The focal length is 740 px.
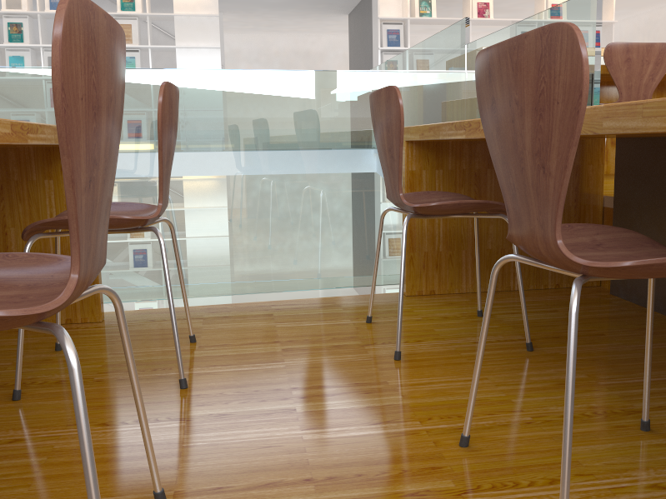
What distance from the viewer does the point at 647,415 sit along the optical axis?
1.36m

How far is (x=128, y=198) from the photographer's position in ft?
8.13

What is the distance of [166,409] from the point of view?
5.17 feet

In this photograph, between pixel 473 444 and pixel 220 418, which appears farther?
pixel 220 418

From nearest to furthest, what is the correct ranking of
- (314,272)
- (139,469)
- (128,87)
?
(139,469), (128,87), (314,272)

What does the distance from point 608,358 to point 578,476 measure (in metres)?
0.72

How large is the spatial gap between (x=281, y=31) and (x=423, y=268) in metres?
9.90

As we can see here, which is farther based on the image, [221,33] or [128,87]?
[221,33]

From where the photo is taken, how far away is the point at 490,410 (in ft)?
4.96

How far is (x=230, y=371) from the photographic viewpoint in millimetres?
1824

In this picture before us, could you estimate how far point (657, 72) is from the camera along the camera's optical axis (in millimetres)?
3734

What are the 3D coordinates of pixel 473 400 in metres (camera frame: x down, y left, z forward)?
(0.27, -0.25, 1.30)

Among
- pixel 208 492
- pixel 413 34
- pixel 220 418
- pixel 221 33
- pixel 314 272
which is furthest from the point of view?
pixel 413 34

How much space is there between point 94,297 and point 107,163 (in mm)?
1593

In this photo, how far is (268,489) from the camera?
119cm

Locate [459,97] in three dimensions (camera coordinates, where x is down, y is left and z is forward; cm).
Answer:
(-55, -46, 267)

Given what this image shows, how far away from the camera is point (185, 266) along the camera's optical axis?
2.55 meters

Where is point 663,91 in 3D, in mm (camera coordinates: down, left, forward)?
(-972, -2030, 4460)

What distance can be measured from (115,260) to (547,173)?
1.82m

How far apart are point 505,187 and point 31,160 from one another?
1.65m

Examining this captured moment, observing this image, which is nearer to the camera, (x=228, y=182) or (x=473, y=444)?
(x=473, y=444)

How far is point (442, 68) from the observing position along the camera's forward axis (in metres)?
4.80

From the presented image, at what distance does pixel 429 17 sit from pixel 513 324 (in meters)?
6.72
